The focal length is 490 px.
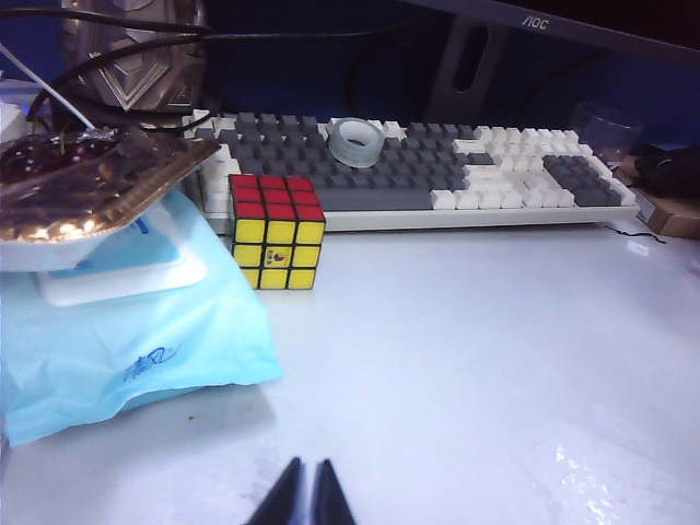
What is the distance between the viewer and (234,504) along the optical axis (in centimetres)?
21.8

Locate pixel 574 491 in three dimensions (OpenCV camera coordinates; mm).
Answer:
(112, 118, 259)

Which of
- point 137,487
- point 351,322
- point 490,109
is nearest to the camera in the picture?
point 137,487

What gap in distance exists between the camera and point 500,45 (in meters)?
0.516

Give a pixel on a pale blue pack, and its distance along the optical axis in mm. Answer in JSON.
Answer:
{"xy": [131, 349], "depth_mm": 224}

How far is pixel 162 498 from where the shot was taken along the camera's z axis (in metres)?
0.214

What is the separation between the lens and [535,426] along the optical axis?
11.40 inches

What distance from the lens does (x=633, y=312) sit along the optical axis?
0.408 meters

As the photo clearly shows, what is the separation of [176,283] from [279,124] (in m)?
0.232

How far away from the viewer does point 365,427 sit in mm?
264

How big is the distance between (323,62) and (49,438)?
452 millimetres

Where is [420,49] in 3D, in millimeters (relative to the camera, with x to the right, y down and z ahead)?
(69, -241, 560)

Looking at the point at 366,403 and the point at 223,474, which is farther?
the point at 366,403

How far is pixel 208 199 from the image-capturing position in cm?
35.6

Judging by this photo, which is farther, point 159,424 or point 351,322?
point 351,322

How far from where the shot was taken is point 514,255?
442 mm

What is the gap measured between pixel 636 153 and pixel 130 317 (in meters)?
0.642

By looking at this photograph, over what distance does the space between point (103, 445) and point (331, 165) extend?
0.267 metres
